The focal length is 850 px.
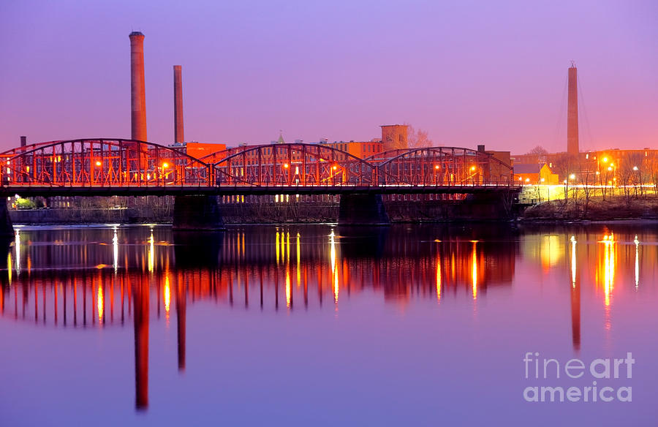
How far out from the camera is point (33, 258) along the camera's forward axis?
56938 millimetres

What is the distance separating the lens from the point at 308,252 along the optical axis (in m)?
60.5

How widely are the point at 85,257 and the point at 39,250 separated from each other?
9.31 meters

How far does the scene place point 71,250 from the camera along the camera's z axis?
6488 cm

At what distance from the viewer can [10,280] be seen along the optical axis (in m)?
43.9

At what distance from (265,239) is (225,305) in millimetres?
43738

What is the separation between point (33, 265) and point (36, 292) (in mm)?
14044

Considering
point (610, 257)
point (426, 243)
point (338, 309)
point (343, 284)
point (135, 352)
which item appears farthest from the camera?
point (426, 243)

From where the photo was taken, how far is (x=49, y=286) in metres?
41.2

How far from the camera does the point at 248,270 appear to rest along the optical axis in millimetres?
47969

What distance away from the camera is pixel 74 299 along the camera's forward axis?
36.3 m

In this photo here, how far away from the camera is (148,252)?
61031mm

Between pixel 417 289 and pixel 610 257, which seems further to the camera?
pixel 610 257

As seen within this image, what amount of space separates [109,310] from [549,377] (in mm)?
18320

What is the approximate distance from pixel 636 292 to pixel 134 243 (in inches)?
1824

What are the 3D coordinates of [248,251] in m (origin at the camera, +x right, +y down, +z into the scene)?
(-5.97, 2.78, 62.81)

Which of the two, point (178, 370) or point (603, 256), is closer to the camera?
point (178, 370)

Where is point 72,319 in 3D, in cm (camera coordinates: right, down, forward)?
(-951, 392, 3153)

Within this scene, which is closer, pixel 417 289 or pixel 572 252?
pixel 417 289

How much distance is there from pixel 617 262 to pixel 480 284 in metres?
13.0

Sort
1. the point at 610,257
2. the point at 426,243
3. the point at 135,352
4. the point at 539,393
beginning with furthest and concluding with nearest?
the point at 426,243 → the point at 610,257 → the point at 135,352 → the point at 539,393

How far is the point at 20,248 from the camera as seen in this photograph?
222 ft

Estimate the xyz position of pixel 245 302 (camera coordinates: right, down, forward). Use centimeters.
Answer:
(-349, 370, 3541)
